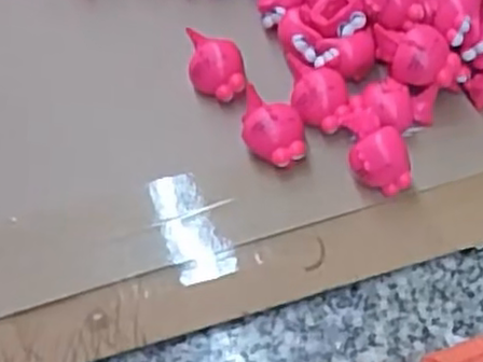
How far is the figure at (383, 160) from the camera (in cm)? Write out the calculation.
Edge pixels: (385, 126), (385, 196)
Physical size ≈ 2.9 cm
Size in pixels = 196 - 126 = 70 px
Focal length ≈ 770 px
Depth = focal length · physical size / size in pixels = 770 · 2.9 / 70 = 31.9 cm
